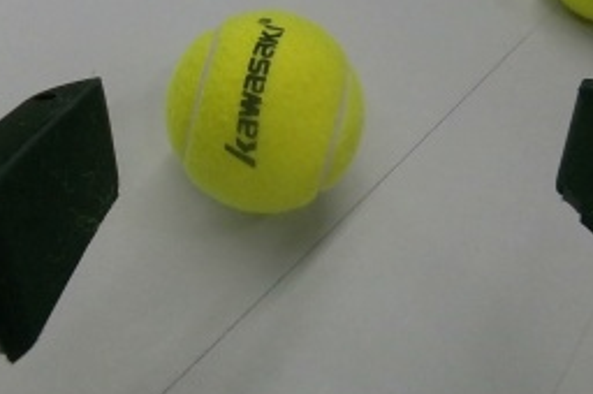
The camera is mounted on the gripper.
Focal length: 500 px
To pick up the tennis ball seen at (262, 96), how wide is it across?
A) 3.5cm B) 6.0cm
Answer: B) 6.0cm
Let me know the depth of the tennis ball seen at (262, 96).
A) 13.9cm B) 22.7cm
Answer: A) 13.9cm
